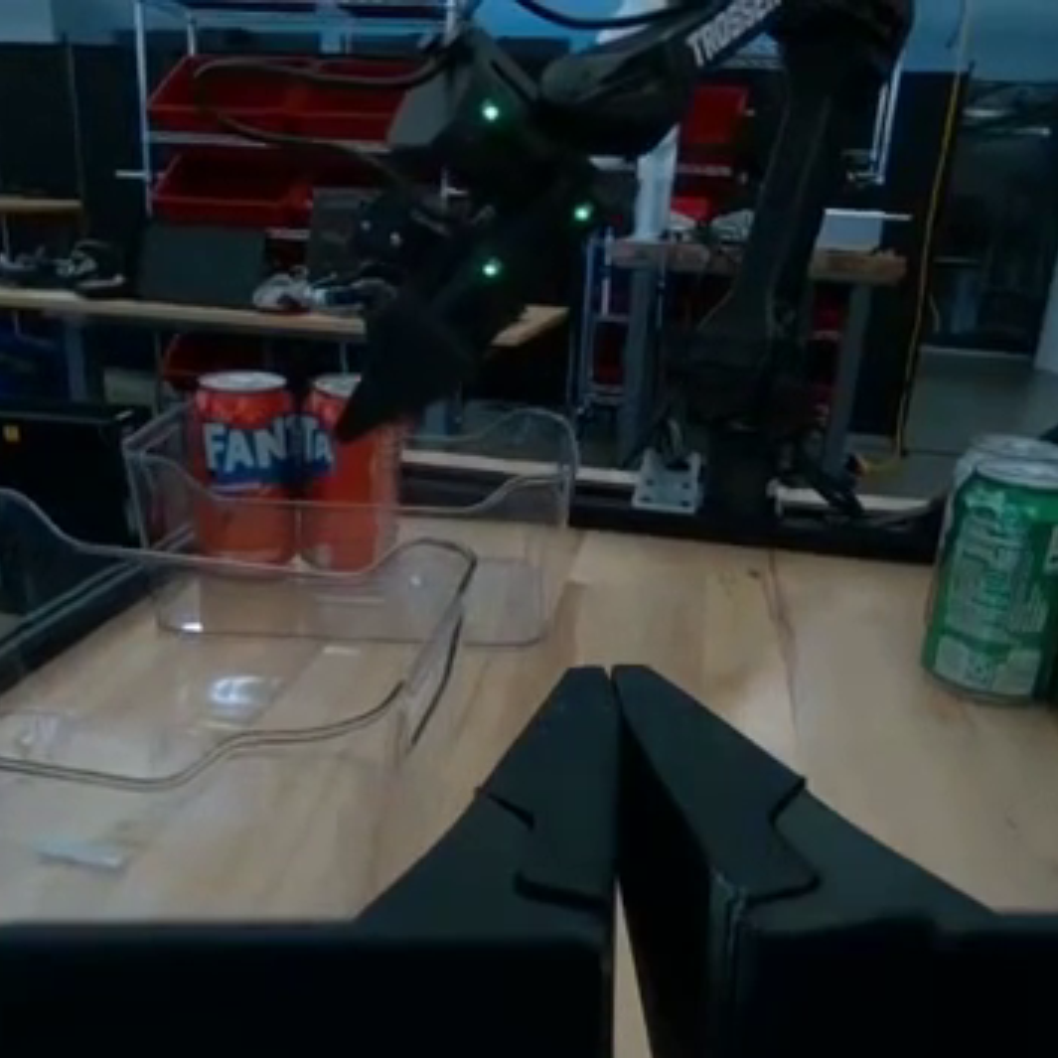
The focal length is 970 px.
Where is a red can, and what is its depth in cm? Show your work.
Pixel: (242, 460)
Opposite edges: (241, 374), (241, 558)
Span in pixels = 558 - 374 = 184 px
Real span ~ 11.8 cm
Distance = focal length * real span / span in pixels = 970 * 11.8 / 184 = 62.2 cm
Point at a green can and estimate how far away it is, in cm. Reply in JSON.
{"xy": [1017, 508], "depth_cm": 49.8}
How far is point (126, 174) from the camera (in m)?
3.925
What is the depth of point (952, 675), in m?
0.535
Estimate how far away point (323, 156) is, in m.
3.484
